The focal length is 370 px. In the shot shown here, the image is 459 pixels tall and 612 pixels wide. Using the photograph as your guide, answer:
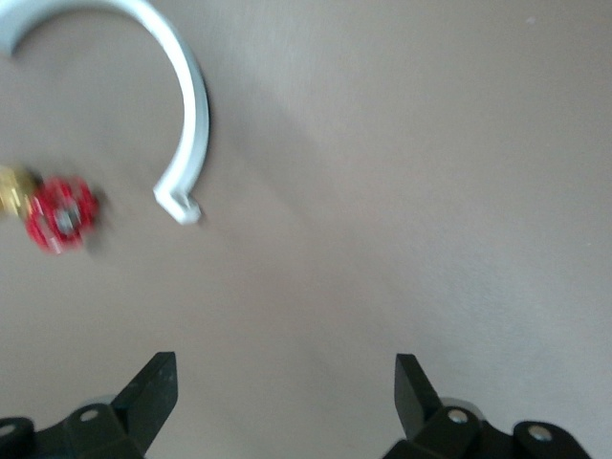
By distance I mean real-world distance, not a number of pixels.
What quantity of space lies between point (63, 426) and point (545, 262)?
0.289 metres

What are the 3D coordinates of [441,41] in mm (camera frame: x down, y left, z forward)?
(-125, -86, 239)

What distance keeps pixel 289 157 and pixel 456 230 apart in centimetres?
13.0

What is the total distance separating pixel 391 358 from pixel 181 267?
178mm

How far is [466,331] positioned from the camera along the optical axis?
27.9cm

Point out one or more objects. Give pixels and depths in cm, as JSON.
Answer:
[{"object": "white curved clip", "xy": [186, 123], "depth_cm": 23.8}]

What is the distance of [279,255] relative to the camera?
0.278 metres

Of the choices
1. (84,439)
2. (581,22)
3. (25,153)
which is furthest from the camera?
(25,153)

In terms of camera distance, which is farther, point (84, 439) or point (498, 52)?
point (498, 52)

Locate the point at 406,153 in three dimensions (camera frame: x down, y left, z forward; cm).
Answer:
(-5.5, -6.7, 25.5)

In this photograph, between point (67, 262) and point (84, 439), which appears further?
point (67, 262)

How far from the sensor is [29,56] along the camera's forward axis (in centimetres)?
26.1

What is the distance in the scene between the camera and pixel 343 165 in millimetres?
260

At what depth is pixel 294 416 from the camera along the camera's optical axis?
12.02 inches

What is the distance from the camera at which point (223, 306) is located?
0.951ft

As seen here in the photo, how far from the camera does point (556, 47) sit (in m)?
0.235

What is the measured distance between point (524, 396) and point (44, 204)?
0.372 m

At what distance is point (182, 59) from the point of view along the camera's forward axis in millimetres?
233
